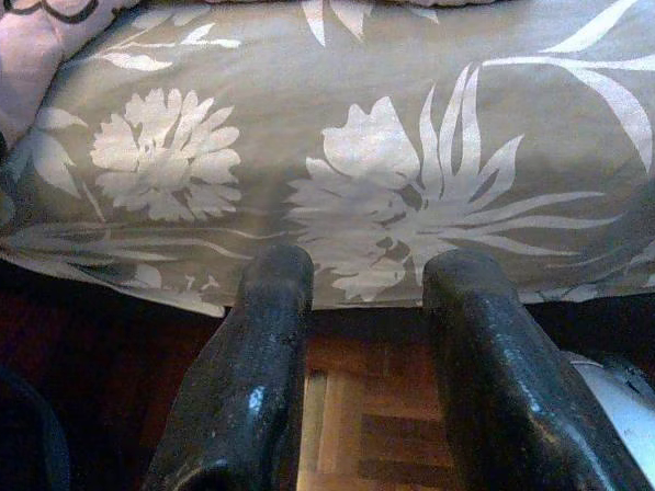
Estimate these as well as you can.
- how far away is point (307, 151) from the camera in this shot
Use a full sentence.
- From the viewpoint of this photo, point (307, 151) is 25.0 cm away.
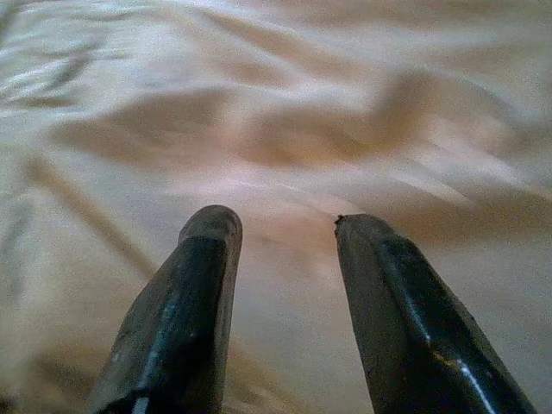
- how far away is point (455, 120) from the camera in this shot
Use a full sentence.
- From the viewpoint of this photo, point (455, 120) is 16.4 cm away.
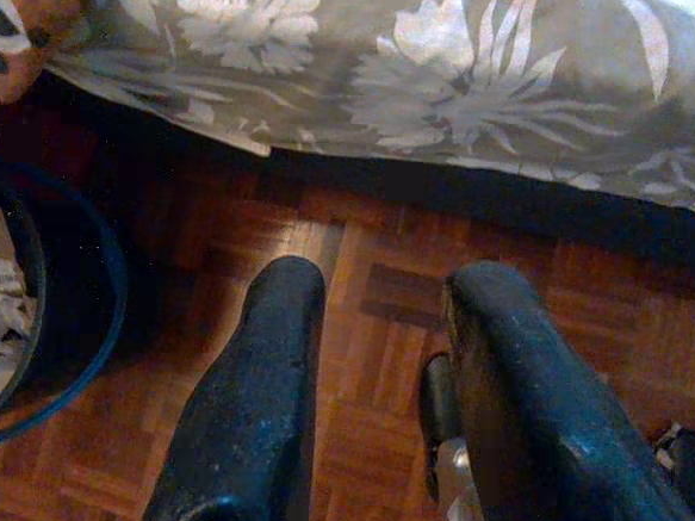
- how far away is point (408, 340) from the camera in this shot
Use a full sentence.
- From the viewpoint of this photo, point (408, 340) is 67.9 cm away.
